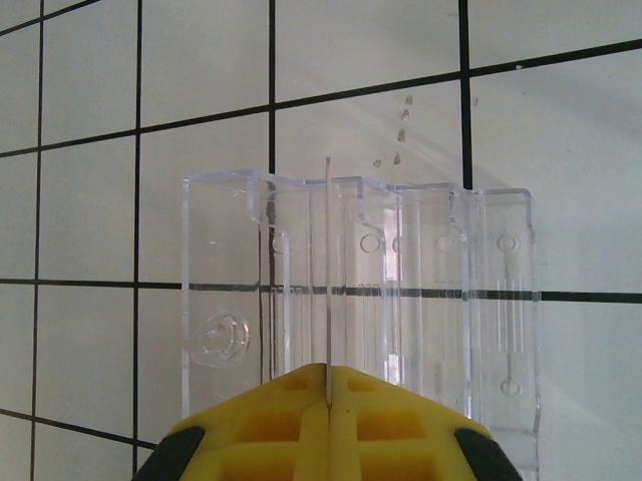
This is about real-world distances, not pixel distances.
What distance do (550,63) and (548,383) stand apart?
5.28 inches

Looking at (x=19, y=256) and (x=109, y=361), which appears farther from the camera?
(x=19, y=256)

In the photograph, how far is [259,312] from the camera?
0.22 metres

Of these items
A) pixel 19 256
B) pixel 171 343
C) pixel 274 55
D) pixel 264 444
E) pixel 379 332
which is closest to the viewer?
pixel 264 444

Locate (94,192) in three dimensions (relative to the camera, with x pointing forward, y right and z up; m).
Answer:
(0.270, -0.154, 0.034)

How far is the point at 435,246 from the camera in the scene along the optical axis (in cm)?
18.1

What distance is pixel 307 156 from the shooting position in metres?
0.21

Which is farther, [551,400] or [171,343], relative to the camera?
[171,343]

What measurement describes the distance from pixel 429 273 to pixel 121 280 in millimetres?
195

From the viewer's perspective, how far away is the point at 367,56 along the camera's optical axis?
0.20 m

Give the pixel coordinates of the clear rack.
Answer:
(482, 301)

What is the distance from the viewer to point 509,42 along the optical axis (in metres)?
0.17

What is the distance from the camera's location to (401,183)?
0.619ft

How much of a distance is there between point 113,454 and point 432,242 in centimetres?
24.3

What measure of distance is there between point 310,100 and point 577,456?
0.20m

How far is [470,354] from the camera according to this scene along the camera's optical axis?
0.17m

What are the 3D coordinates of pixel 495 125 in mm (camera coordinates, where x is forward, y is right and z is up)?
(174, 77, 52)

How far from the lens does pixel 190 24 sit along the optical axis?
0.24m
